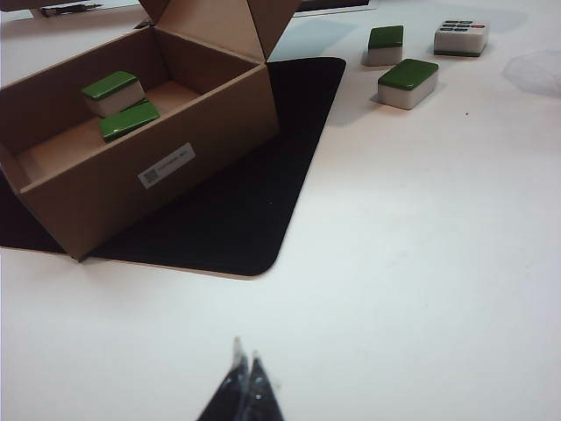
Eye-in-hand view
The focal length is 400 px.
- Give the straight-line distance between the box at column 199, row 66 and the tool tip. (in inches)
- 13.6 inches.
